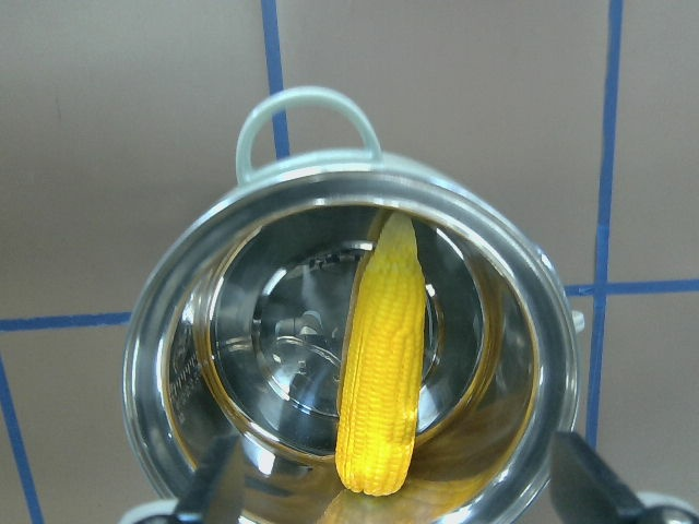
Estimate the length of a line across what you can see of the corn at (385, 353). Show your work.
Physical span ≈ 4.8 cm
Endpoints: (345, 349), (422, 357)
Span in pixels = sqrt((422 - 345)^2 + (357 - 349)^2) = 77 px
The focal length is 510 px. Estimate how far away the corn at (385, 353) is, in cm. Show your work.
Depth = focal length * physical span / span in pixels = 510 * 4.8 / 77 = 31.8 cm
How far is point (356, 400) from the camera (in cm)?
31.2
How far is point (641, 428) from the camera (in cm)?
42.3
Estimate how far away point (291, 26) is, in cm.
34.3
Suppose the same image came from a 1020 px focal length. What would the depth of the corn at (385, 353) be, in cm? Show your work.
Depth = focal length * physical span / span in pixels = 1020 * 4.8 / 77 = 63.6 cm
